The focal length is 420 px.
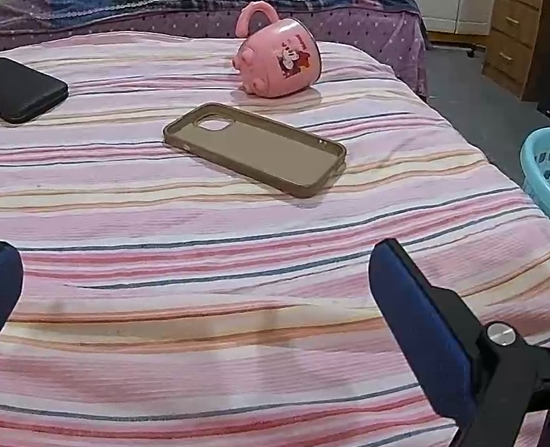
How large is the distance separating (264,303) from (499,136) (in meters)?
1.66

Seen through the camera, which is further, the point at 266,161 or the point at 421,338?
the point at 266,161

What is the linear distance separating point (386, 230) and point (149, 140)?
0.700 feet

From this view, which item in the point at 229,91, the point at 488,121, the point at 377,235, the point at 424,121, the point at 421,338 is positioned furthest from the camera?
the point at 488,121

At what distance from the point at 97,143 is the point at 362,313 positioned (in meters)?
0.26

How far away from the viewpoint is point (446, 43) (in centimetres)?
254.2

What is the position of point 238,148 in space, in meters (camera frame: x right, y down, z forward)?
(-0.030, -0.063, 0.351)

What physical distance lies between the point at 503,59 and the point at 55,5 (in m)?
2.15

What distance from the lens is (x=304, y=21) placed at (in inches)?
37.44

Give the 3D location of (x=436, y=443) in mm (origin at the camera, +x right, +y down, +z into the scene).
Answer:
(79, 106, 172)

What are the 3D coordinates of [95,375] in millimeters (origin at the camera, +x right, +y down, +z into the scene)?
(-81, 77, 183)

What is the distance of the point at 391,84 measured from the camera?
1.568 ft

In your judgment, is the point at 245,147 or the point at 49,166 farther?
the point at 245,147

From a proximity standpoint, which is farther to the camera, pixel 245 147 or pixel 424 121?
pixel 424 121

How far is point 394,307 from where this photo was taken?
0.11 m

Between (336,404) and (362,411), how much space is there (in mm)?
13

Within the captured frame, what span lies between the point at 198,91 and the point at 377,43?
0.74 metres

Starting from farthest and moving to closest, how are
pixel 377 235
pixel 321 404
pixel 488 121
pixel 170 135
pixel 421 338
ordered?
1. pixel 488 121
2. pixel 170 135
3. pixel 377 235
4. pixel 321 404
5. pixel 421 338

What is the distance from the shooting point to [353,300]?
9.29 inches

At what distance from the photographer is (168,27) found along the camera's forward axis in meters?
0.89

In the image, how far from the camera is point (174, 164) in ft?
1.08

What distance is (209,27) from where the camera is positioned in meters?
0.91

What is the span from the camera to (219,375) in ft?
0.64
